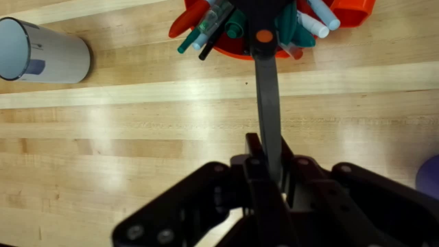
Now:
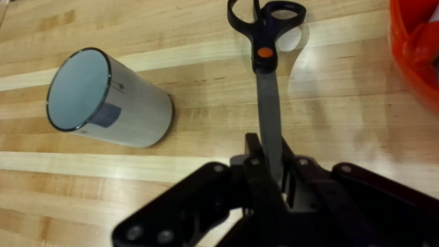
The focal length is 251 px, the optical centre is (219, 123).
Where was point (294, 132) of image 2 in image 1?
[169, 63]
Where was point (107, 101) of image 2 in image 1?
[31, 58]
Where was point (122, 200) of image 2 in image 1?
[72, 120]
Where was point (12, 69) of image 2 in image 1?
out of view
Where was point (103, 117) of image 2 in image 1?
[32, 68]
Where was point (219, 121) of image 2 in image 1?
[124, 59]
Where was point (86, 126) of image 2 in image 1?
[23, 76]
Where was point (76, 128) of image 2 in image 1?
[18, 78]
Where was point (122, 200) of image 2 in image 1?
[71, 120]
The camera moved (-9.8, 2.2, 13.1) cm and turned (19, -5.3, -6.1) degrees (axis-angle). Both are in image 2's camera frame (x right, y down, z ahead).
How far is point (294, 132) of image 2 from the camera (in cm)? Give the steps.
In image 1: (169, 63)
Lens distortion: small
Without the rotation = (169, 63) rotated by (-19, 5.3, 6.1) degrees = (196, 144)
Parallax in x = 196 - 294 = -98 px
Pixels from centre = 196 - 219 = -23 px
Depth = (focal length × move right - pixels from centre × move ahead) / parallax = (251 × (-9.8) - (-23) × 13.1) / (-98) = (-2459.8 - (-301.3)) / (-98) = -2158.5 / (-98) = 22.0 cm
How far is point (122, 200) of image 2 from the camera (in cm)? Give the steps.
In image 1: (72, 120)
Lens distortion: small
Without the rotation = (72, 120) rotated by (-19, 5.3, 6.1) degrees = (93, 189)
Parallax in x = 93 - 122 = -29 px
Pixels from centre = 93 - 219 = -126 px
Depth = (focal length × move right - pixels from centre × move ahead) / parallax = (251 × (-9.8) - (-126) × 13.1) / (-29) = (-2459.8 - (-1650.6)) / (-29) = -809.2 / (-29) = 27.9 cm
